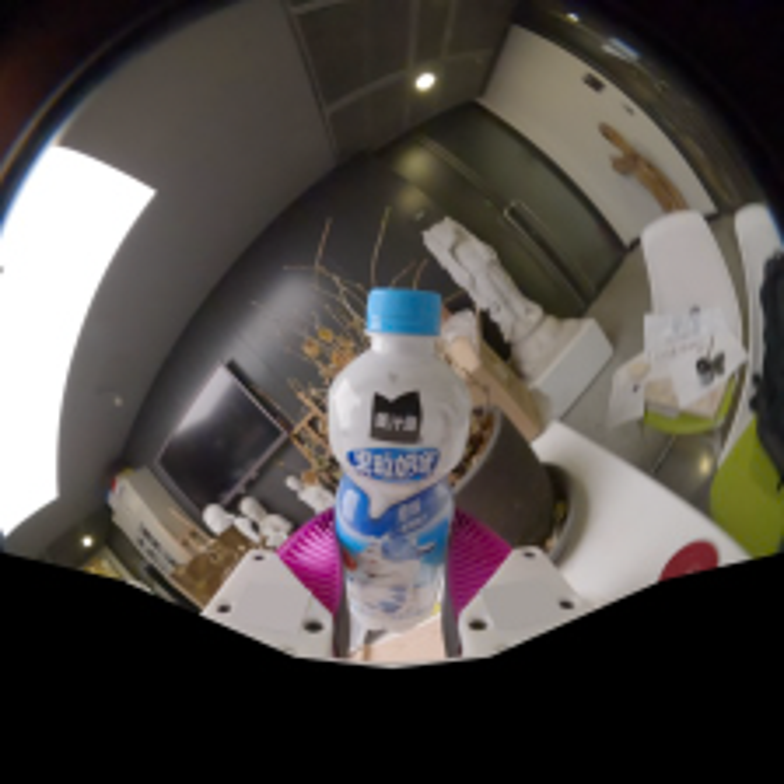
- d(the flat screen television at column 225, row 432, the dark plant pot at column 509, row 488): 2741mm.
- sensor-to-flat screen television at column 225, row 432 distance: 2492mm.
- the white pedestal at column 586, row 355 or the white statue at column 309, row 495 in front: The white pedestal.
